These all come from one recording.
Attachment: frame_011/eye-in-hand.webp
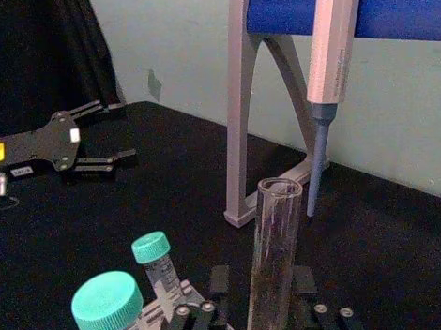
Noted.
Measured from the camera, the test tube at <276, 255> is 14.5 centimetres away.
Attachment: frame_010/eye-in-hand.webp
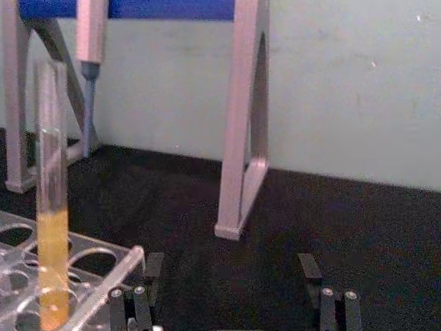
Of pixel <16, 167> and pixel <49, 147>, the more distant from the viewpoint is pixel <16, 167>.
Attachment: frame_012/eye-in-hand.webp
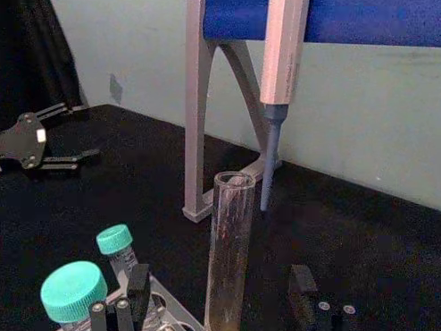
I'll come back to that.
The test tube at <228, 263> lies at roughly 16.8 centimetres from the camera.
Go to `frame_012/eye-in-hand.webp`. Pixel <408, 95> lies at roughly 36.4 centimetres from the camera.
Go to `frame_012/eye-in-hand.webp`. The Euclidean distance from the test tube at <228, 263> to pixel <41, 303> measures 27.2 centimetres.
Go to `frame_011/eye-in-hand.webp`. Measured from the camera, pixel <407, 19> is 22.6 centimetres away.
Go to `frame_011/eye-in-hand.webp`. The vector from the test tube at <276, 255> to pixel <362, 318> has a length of 19.4 centimetres.
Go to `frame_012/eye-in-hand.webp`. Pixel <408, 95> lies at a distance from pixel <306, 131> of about 13.8 centimetres.
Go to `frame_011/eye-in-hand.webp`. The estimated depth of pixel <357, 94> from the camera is 43.2 centimetres.
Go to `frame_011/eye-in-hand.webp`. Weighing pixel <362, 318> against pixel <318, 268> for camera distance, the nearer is pixel <362, 318>.
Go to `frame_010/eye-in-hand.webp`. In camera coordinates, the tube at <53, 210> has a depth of 21.0 centimetres.
